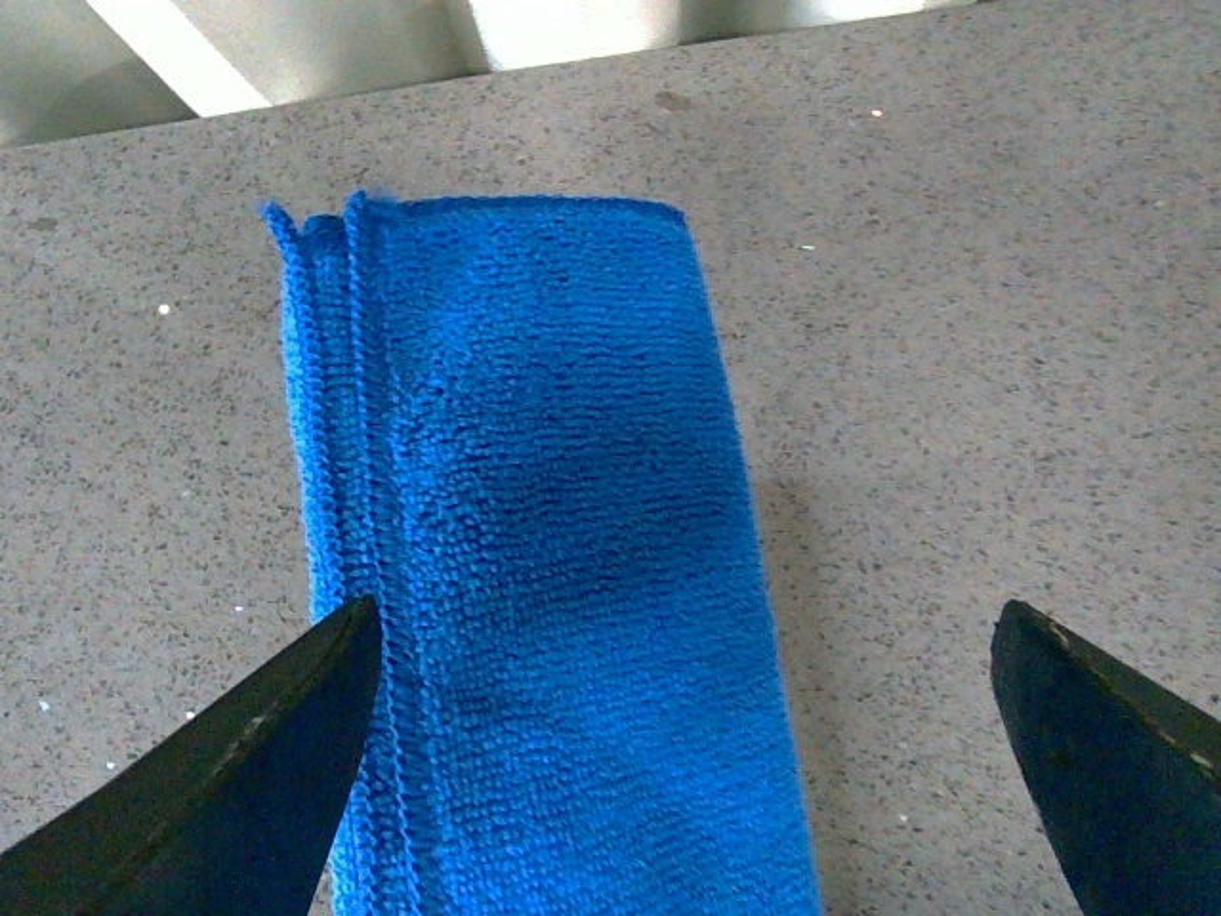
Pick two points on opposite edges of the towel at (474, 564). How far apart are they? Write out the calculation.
Physical span ≈ 8.7 cm
Endpoints: (312, 581), (758, 536)
Span in pixels = √((758 - 312)² + (581 - 536)²) = 448 px
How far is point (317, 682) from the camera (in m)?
0.08
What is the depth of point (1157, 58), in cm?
31.5
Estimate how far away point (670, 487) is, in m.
0.15
